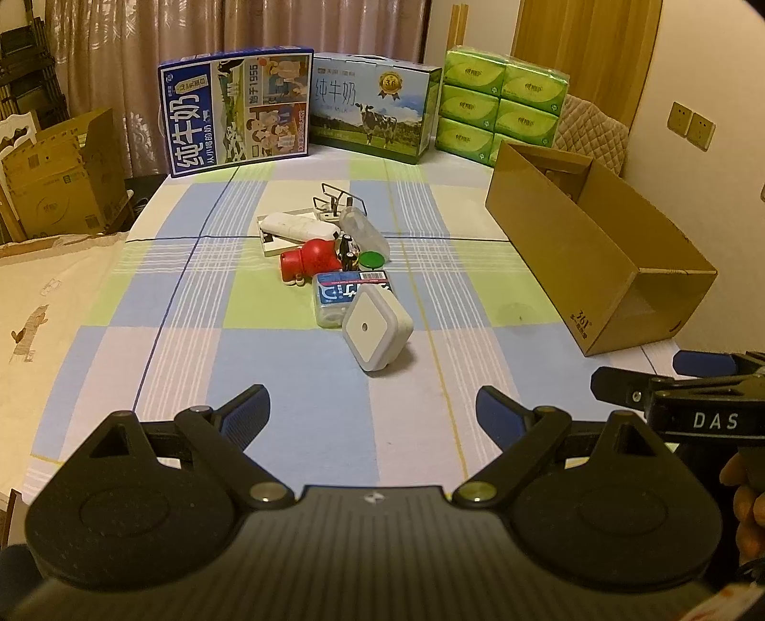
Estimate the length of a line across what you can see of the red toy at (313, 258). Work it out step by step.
True span ≈ 6.6 cm
Edge pixels: (281, 271), (335, 251)
Span in pixels = √((335 - 281)² + (271 - 251)²) = 58 px
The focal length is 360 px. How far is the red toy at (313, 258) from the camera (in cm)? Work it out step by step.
Depth = focal length · true span / span in pixels = 360 · 6.6 / 58 = 41.0 cm
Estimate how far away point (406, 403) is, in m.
0.307
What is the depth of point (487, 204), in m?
0.580
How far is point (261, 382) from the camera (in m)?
0.307
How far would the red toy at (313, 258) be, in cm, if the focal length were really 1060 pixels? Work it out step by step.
Depth = focal length · true span / span in pixels = 1060 · 6.6 / 58 = 120.6 cm
